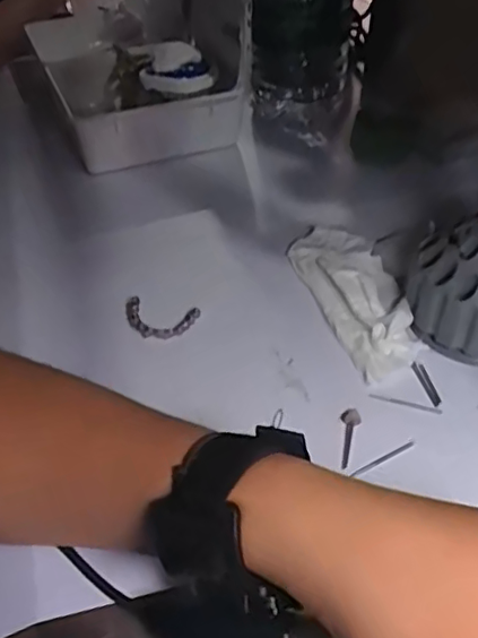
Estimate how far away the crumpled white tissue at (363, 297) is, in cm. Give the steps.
Edges: (315, 226), (406, 371)
True size ~ 12.5 cm
Size in the image = sqrt((406 - 315)**2 + (371 - 226)**2) = 171 px
Focal length ~ 640 px
Depth = focal length * true size / size in the image = 640 * 12.5 / 171 = 46.8 cm
